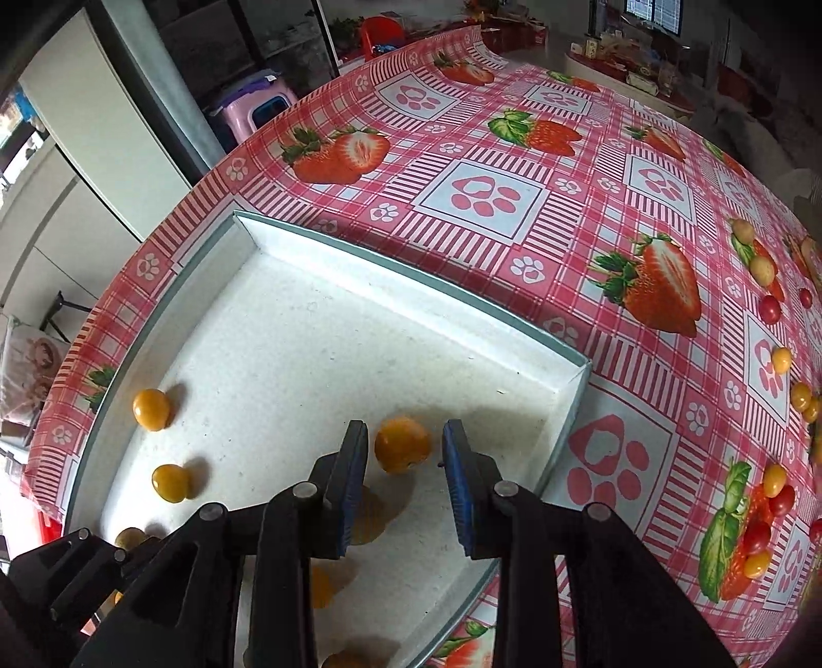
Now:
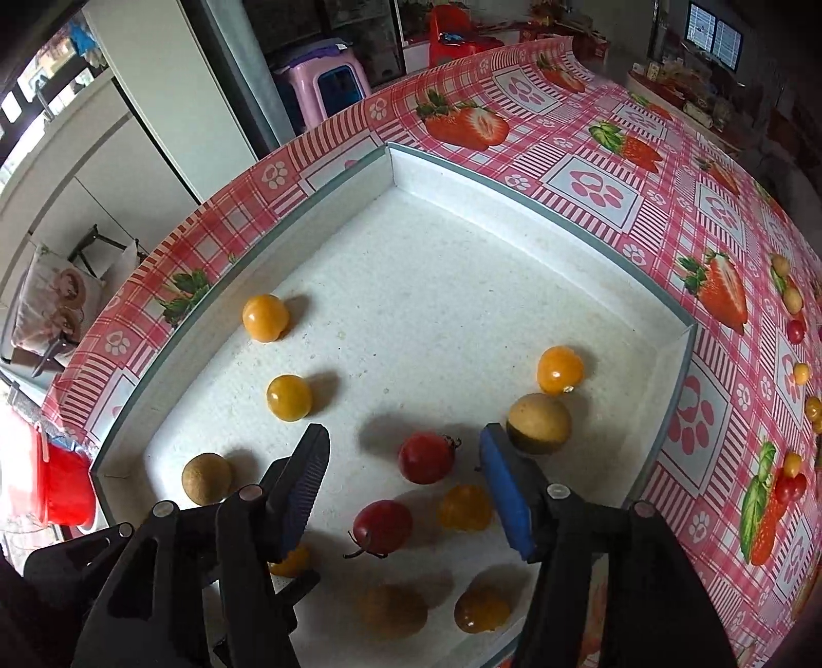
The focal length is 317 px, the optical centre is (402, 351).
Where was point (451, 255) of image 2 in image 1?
[297, 323]
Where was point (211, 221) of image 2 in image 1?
[105, 323]
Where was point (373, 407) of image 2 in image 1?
[232, 490]
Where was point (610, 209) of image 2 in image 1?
[499, 218]
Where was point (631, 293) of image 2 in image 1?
[498, 333]
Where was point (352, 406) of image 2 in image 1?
[217, 488]
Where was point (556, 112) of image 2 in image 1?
[451, 113]
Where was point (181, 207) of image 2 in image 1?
hidden
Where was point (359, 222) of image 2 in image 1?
[224, 298]
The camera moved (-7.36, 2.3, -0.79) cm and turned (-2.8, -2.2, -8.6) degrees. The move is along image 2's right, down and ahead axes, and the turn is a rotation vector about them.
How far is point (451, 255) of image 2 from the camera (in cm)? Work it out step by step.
Match in image 1: (297, 323)
Lens distortion: small
With the camera's turn undone = (297, 323) rotated by (2.8, 2.2, 8.6) degrees = (316, 293)
Disparity in x = 316 - 451 = -135 px
Pixels from centre = 316 - 402 = -86 px
Depth = (focal length * move right - pixels from centre * move ahead) / disparity = (317 * (-7.36) - (-86) * (-0.79)) / (-135) = (-2333.12 - 67.94) / (-135) = -2401.06 / (-135) = 17.8 cm
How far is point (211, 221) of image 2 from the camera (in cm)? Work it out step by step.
Match in image 1: (105, 323)
Lens distortion: too large to triangulate
Estimated depth: about 15.4 cm
